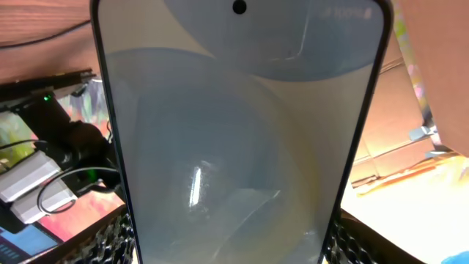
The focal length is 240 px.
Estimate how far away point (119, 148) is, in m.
0.08
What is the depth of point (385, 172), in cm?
97.1
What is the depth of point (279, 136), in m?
0.07
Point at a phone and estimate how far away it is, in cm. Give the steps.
Location: (239, 77)
Edge pixels: (113, 131), (360, 131)
Apparent span = 360 - 113 = 247 px
True span ≈ 7.5 cm
Depth = focal length × true span / apparent span = 240 × 7.5 / 247 = 7.3 cm
